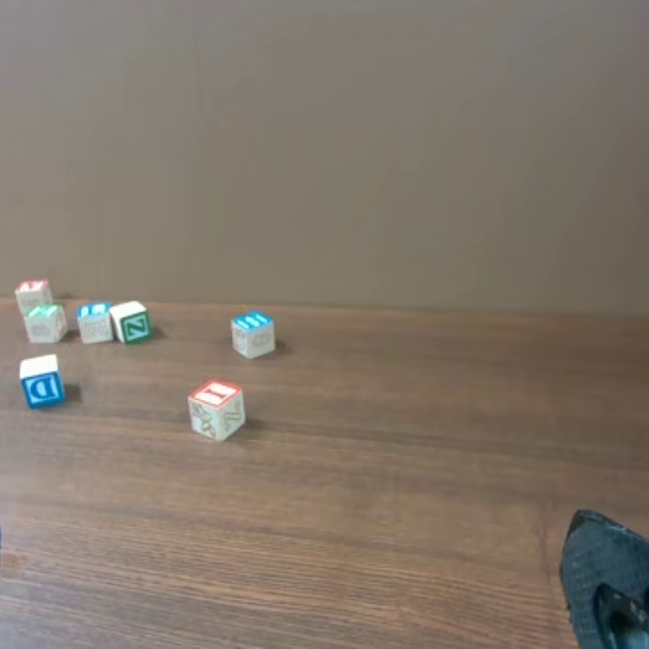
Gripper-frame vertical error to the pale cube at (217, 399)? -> 15.3 cm down.
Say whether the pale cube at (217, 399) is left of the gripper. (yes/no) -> Yes.
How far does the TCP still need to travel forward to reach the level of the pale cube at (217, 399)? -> 28.6 cm.
